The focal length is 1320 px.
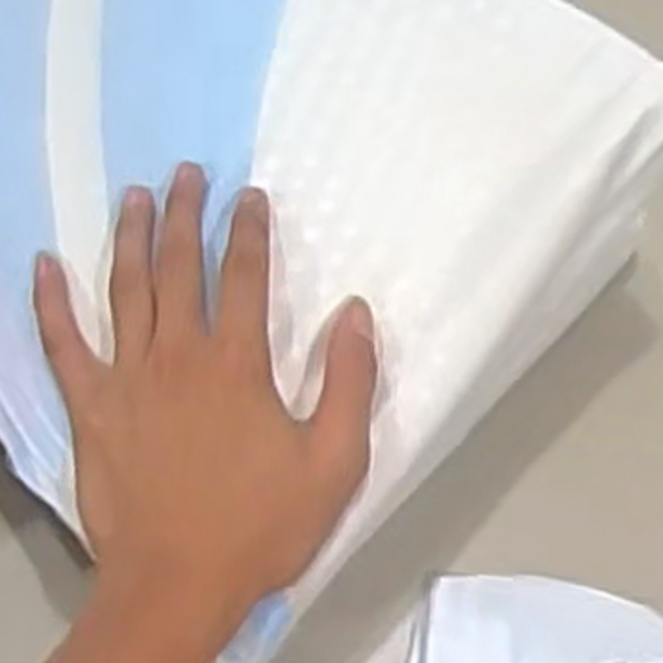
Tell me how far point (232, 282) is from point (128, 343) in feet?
0.154

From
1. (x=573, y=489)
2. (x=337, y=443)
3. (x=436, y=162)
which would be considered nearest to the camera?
(x=337, y=443)

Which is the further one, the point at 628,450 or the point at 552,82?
the point at 628,450

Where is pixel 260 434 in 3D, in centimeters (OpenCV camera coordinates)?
(-2.6, 3.7, 48.4)

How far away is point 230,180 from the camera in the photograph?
0.552 metres

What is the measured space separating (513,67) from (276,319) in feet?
0.501

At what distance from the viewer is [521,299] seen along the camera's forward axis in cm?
52.5

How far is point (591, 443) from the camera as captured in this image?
25.72 inches

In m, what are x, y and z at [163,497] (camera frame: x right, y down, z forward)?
(-0.061, 0.059, 0.478)

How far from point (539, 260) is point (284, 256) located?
10.2 cm

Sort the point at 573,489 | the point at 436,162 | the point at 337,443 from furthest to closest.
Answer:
the point at 573,489, the point at 436,162, the point at 337,443

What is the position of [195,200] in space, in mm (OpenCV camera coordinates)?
(-57, -54, 545)

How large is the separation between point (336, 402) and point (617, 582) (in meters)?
0.197

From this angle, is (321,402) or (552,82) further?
(552,82)

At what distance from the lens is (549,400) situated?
66.3 cm

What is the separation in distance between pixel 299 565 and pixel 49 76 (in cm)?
24.2

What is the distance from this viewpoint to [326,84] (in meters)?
0.574

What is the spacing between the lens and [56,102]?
567 mm

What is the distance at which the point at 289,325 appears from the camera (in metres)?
0.524

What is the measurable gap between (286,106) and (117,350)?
0.137 m

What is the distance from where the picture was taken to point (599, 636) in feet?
2.014

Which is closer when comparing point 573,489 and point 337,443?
point 337,443

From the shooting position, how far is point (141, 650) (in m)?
0.419
